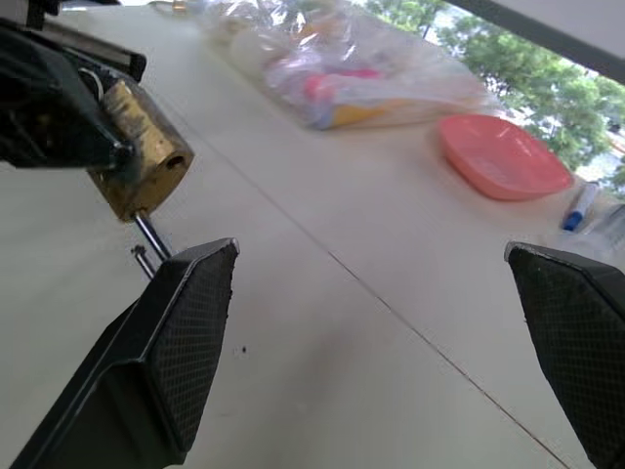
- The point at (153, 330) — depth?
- 6.1 cm
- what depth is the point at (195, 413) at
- 7.1 cm
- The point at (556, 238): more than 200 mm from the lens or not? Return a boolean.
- True
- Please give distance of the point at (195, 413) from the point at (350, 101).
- 40.6 cm
